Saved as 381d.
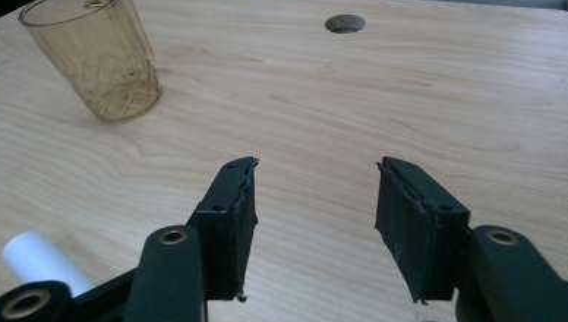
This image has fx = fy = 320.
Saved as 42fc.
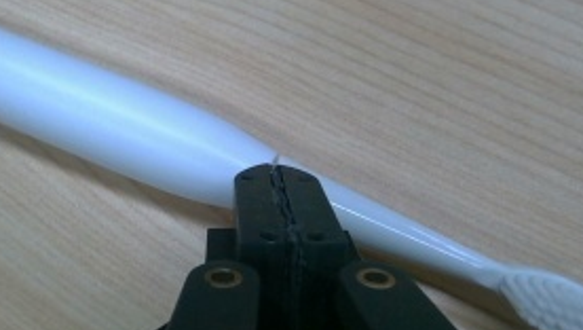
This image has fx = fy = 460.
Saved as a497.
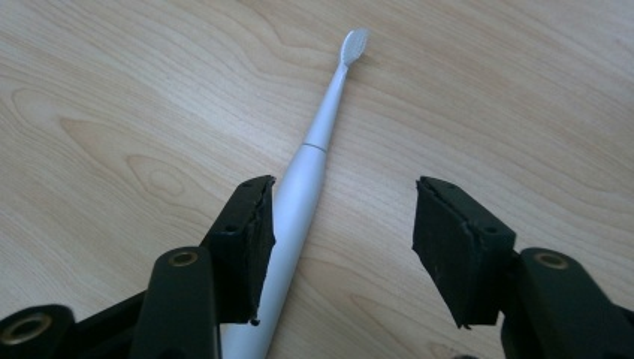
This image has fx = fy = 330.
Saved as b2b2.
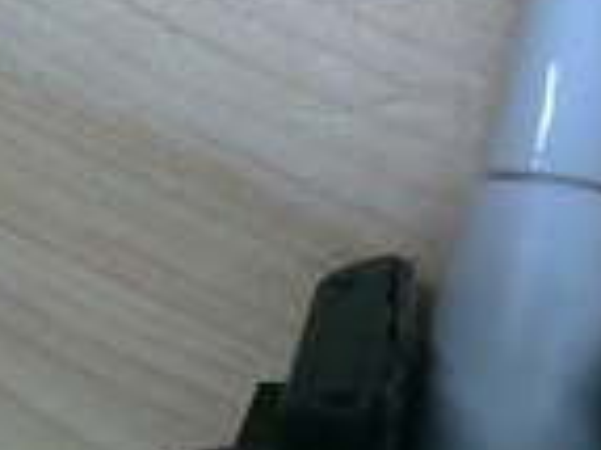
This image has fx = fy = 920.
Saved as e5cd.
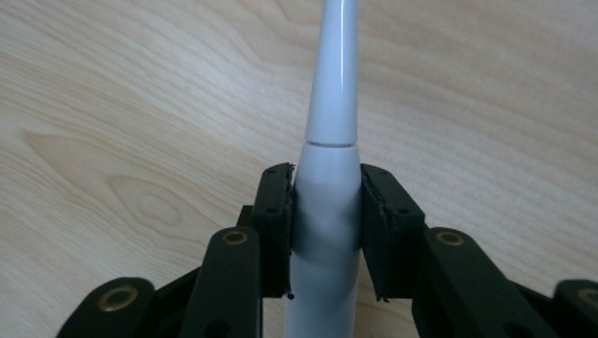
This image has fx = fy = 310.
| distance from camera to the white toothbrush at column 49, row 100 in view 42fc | 117 millimeters. |
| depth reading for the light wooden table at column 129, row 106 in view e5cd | 164 millimeters. |
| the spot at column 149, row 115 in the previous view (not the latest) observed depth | 118 millimeters. |
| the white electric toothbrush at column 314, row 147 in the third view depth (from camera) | 193 millimeters. |
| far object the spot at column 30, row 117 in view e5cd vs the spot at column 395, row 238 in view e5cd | The spot at column 30, row 117 in view e5cd. |
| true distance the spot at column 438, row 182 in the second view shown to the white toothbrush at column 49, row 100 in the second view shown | 108 millimeters. |
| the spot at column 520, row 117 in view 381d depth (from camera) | 258 millimeters. |
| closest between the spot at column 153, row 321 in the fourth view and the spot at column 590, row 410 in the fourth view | The spot at column 590, row 410 in the fourth view. |
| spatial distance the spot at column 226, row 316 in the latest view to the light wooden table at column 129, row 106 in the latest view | 151 millimeters. |
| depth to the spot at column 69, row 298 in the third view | 188 millimeters. |
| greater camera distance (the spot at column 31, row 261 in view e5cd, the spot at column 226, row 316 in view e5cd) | The spot at column 31, row 261 in view e5cd. |
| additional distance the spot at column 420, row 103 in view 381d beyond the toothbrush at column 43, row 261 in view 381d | 85 millimeters. |
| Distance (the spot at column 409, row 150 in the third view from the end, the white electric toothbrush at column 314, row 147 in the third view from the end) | 60 millimeters. |
